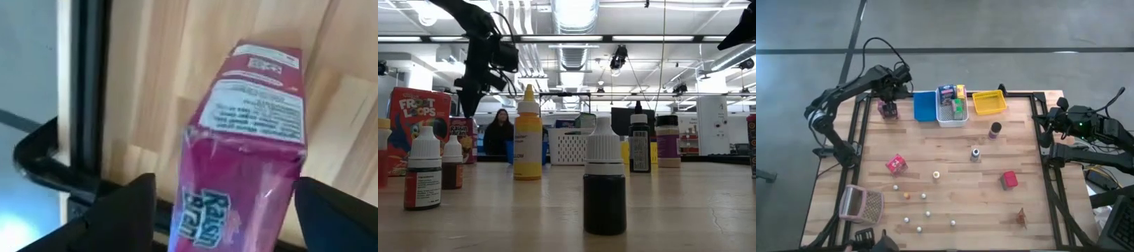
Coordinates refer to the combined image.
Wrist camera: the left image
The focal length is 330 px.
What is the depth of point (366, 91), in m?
0.204
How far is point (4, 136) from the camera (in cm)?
146.0
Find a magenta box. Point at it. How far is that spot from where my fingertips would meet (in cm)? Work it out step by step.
Where the fingertips would meet: pixel (227, 189), depth ~ 11.0 cm
Magenta box: pixel (244, 164), depth ~ 10.4 cm
Forward = object depth - fingertip depth = 10.4 - 11.0 = -0.6 cm
Right of the fingertips ~ 0.5 cm
Down from the fingertips ~ -0.9 cm
Distance = sqrt(forward**2 + right**2 + down**2) = sqrt((-0.6)**2 + 0.5**2 + (-0.9)**2) = 1.2 cm
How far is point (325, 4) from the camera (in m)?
0.187
